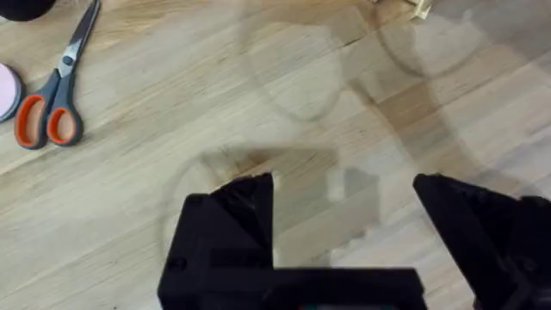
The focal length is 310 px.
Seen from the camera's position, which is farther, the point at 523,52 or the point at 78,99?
the point at 523,52

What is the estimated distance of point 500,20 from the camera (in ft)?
1.436

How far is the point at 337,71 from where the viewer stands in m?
0.421

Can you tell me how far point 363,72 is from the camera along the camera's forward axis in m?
0.423

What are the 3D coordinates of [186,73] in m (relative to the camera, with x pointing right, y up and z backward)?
(-0.114, 0.111, -0.412)

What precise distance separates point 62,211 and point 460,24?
22.90 inches

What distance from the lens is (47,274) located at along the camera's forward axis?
384 mm

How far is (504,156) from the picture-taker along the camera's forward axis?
422mm

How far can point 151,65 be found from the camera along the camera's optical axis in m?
0.411

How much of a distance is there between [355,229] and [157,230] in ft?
0.822

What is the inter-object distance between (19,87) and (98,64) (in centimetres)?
9.7

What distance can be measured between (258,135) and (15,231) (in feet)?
1.059

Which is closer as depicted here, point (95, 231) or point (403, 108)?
point (95, 231)

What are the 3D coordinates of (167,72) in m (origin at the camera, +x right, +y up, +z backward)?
(-0.139, 0.112, -0.411)

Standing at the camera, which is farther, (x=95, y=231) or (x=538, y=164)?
(x=538, y=164)

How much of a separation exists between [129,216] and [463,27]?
51.3 cm

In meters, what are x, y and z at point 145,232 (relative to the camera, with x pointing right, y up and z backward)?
(-0.160, -0.094, -0.393)

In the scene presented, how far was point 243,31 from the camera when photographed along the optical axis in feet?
1.379

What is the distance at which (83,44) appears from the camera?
1.337 ft

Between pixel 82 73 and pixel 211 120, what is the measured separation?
178mm

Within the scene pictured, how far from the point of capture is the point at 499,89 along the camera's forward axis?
1.407 feet
